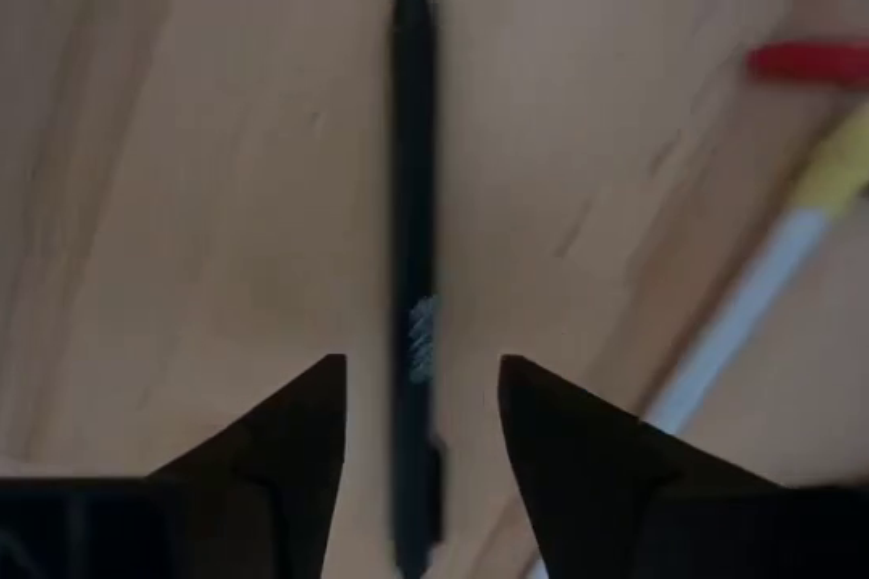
If the robot turned its wrist camera as little as possible so that the red crayon just slipped out of view, would it turn right or left?
Answer:
left
Does a leftward nudge carry the red crayon toward the centre or away from the centre of the image?
Answer:
toward the centre
